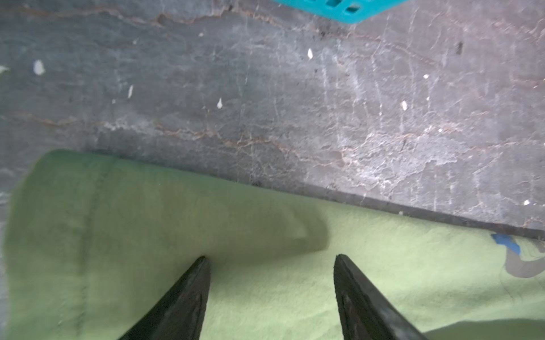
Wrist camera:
Sideways move to line up with the teal basket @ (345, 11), please.
1. left 4.1 centimeters 2. right 4.1 centimeters
2.
I need the approach-axis distance from the fingertips to the cloth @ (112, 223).
0.5 centimeters
In the direction the gripper is pointing, how far off is the teal basket?
1. 2.4 centimeters 2. 4.0 centimeters 3. 1.5 centimeters 4. 6.5 centimeters
4.
Could you tell me how far to the left or right the cloth is from the fingers?
1. right 7.1 centimeters 2. left 7.1 centimeters
2.
